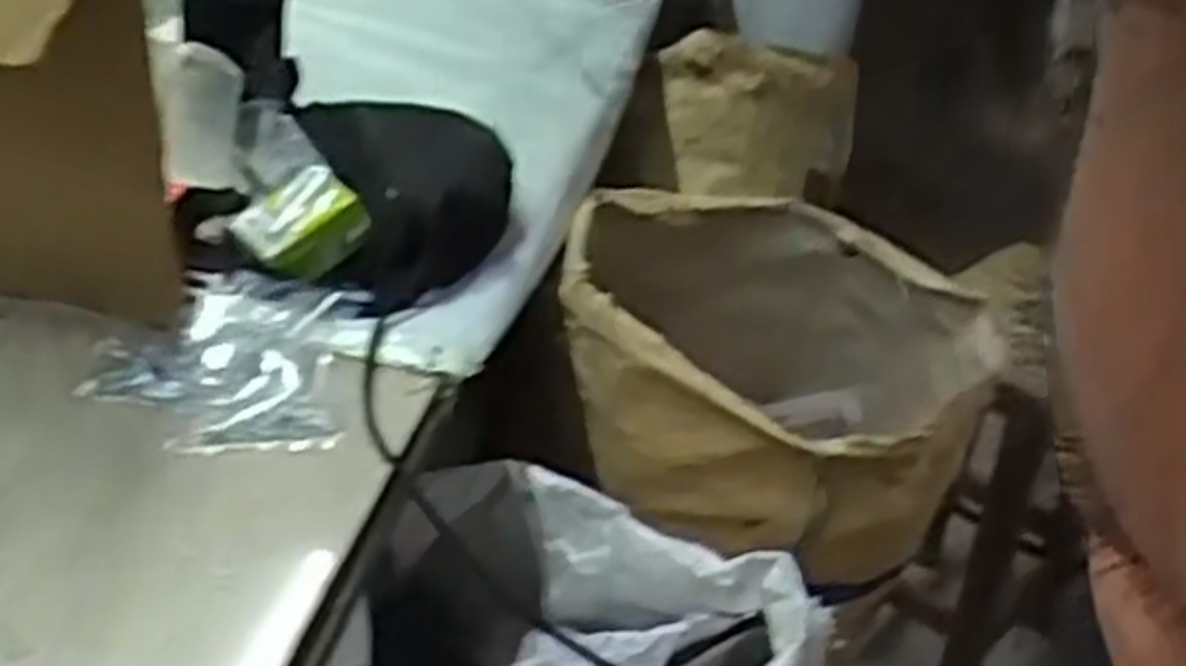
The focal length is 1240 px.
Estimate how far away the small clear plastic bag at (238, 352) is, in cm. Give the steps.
Endpoints: (74, 391), (330, 391)
Physical span: about 14.7 cm
Span in pixels = 330 - 74 = 256 px
Distance = focal length * physical span / span in pixels = 1240 * 14.7 / 256 = 71.2 cm
